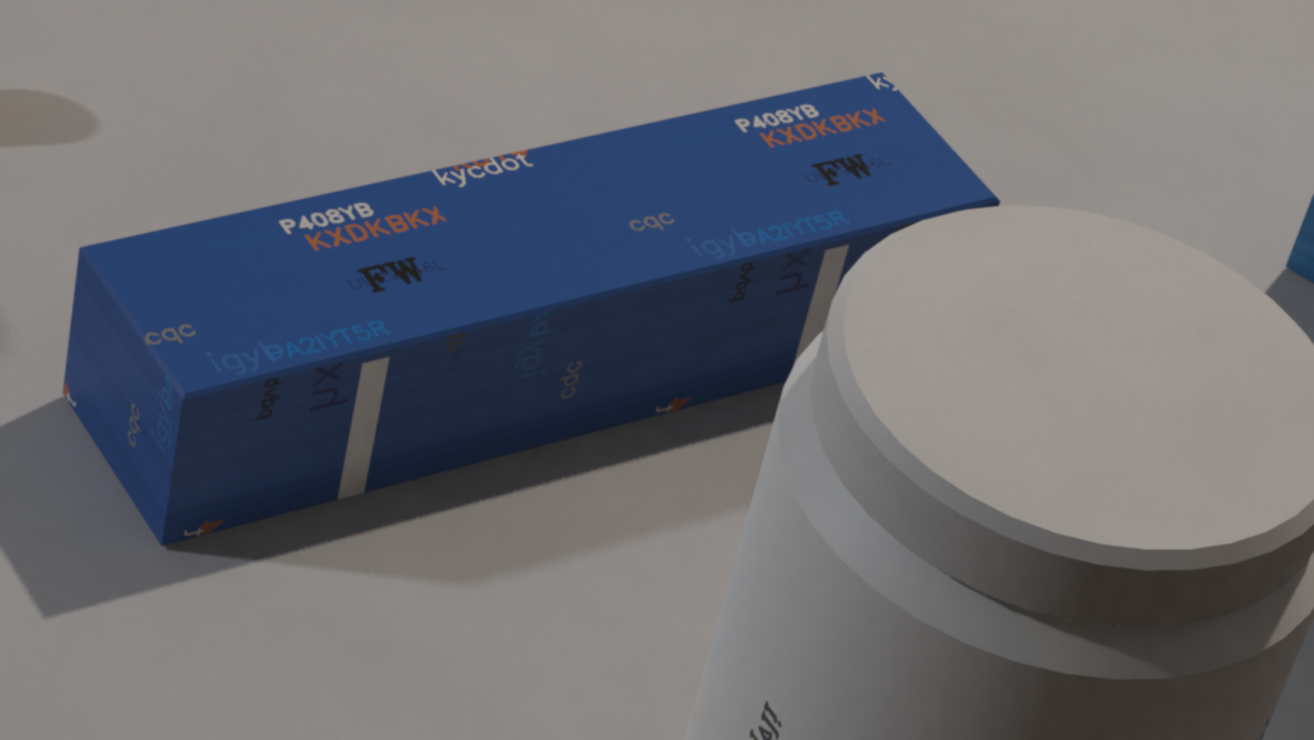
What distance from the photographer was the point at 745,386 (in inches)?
29.80

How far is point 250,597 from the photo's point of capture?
0.691m

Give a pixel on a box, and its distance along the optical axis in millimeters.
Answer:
(487, 301), 706 millimeters

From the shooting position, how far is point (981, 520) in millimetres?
519

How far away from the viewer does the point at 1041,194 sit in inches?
32.58

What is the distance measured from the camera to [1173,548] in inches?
20.45

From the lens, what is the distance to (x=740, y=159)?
75.4 centimetres

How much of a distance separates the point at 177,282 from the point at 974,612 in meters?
0.218

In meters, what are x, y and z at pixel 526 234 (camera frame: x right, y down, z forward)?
(-0.025, -0.026, 0.723)

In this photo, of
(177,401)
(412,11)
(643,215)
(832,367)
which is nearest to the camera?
(832,367)

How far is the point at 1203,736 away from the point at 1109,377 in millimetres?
53

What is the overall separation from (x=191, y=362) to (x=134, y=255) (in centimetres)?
3.0

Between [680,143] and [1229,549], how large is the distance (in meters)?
0.253

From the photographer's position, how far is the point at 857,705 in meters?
0.544

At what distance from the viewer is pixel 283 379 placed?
0.682m

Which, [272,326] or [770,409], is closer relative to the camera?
[272,326]

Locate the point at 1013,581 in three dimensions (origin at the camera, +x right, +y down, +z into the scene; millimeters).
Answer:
(49, 29, 522)
